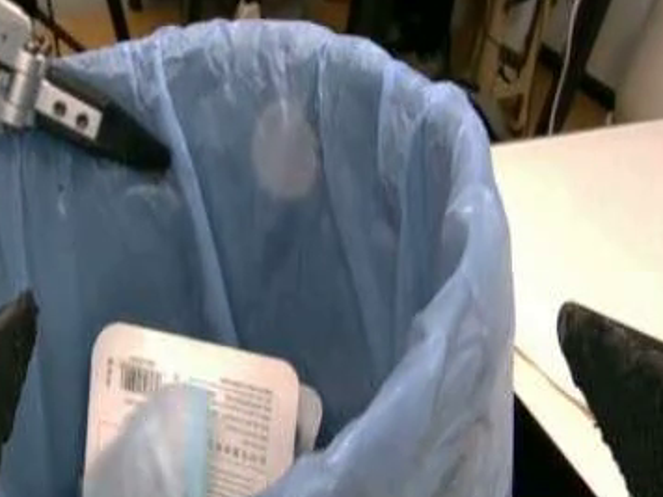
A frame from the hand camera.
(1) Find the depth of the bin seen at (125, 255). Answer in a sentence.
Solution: Along the camera's viewing axis, the bin seen at (125, 255) is 278 mm out.
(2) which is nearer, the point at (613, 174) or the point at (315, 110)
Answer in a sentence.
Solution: In the comparison between the point at (613, 174) and the point at (315, 110), the closer to the camera is the point at (315, 110).
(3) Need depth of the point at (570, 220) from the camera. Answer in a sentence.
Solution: The point at (570, 220) is at a depth of 365 mm.
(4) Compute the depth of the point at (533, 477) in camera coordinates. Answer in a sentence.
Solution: From the lens, the point at (533, 477) is about 271 mm away.
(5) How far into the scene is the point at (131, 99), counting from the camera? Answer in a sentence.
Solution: The camera is separated from the point at (131, 99) by 263 mm.
